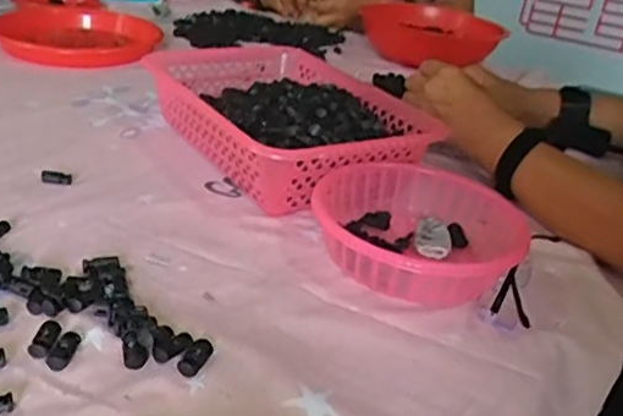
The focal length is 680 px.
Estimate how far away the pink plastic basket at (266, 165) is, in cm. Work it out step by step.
Edge pixels: (142, 61), (445, 136)
Actual span ≈ 33.5 cm
Apparent span = √((445 − 142)² + (136 − 61)²) = 312 px
Distance from the camera = focal length × actual span ÷ apparent span = 680 × 33.5 ÷ 312 = 73.0 cm
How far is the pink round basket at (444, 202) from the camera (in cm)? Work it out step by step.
Edge pixels: (311, 198), (525, 257)
Actual span ≈ 18.7 cm
Apparent span = √((525 − 311)² + (257 − 198)²) = 222 px
Distance from the camera = focal length × actual span ÷ apparent span = 680 × 18.7 ÷ 222 = 57.3 cm
